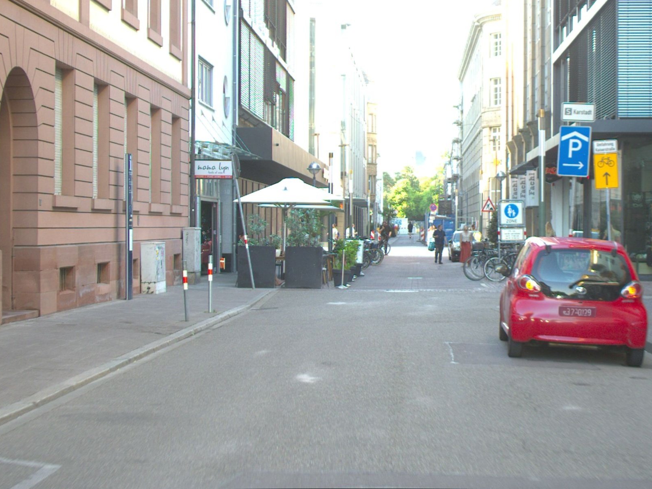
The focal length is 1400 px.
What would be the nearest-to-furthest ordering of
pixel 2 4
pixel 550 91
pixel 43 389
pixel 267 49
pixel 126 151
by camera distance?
pixel 43 389 → pixel 2 4 → pixel 126 151 → pixel 267 49 → pixel 550 91

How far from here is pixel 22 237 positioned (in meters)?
21.6

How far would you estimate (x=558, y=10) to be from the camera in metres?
59.7

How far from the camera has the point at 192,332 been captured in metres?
20.4

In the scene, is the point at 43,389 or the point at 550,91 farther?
the point at 550,91

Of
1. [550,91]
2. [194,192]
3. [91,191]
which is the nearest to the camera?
[91,191]

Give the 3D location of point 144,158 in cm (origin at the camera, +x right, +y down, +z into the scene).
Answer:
(-378, -179, 2920)

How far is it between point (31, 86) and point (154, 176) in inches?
344

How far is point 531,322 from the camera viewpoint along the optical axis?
16136 millimetres

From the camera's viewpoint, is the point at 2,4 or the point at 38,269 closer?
the point at 2,4

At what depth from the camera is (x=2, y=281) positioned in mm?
19050

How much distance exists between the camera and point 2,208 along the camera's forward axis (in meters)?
19.1

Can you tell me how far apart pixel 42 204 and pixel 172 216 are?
10415 millimetres

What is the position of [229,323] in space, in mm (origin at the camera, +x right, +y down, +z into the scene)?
(-1591, 1299, 23024)

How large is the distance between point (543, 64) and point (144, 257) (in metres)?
39.6

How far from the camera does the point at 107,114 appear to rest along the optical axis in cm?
2630

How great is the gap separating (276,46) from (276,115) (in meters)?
2.53

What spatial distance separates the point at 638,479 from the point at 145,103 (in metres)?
21.6

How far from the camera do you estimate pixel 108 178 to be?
2649 centimetres

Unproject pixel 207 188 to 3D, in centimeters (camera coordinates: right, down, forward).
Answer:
(-320, -151, 3772)

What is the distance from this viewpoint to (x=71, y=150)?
2379cm

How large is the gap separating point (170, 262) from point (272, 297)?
2.32 m

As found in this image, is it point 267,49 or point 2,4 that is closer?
point 2,4
